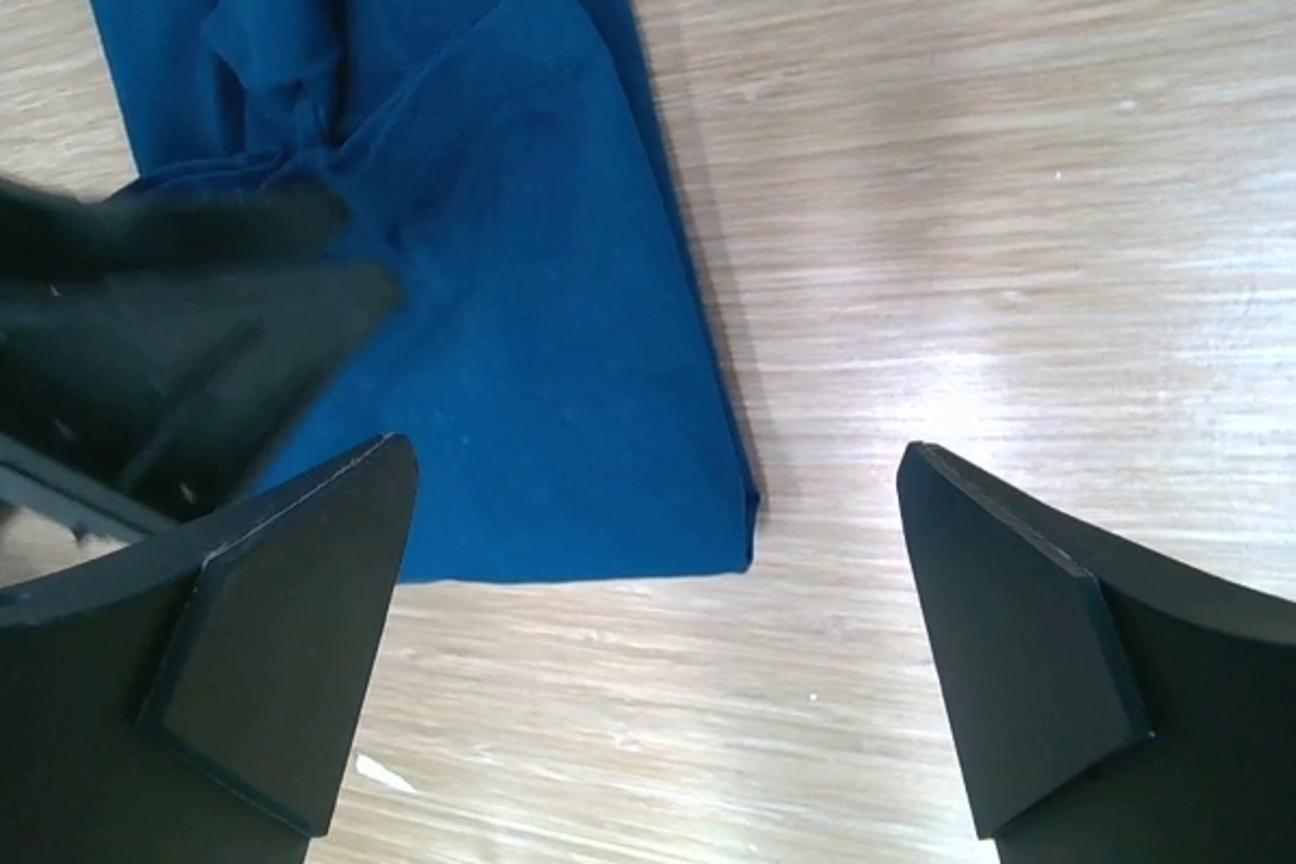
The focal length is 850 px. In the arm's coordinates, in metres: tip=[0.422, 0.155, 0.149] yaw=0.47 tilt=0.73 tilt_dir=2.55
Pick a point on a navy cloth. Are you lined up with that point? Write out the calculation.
Navy cloth: pixel (387, 20)
Spot straight below the gripper: (822, 321)
Gap right in the image: about -0.147 m
Gap up in the image: about 0.094 m
Image right, in the arm's axes = (cos(yaw), sin(yaw)) = (cos(0.47), sin(0.47)) = (0.892, 0.453)
Image up, in the arm's axes = (-sin(yaw), cos(yaw)) = (-0.453, 0.892)
Move = gap right * image right + gap up * image up = -0.147 * (0.892, 0.453) + 0.094 * (-0.453, 0.892) = (-0.174, 0.017) m
Goal = tip + move = (0.422, 0.155) + (-0.174, 0.017) = (0.248, 0.172) m
Length of the move = sqrt((-0.174)^2 + 0.017^2) = 0.175 m
Lined up (within 0.02 m)? 0.175 >= 0.02, so no
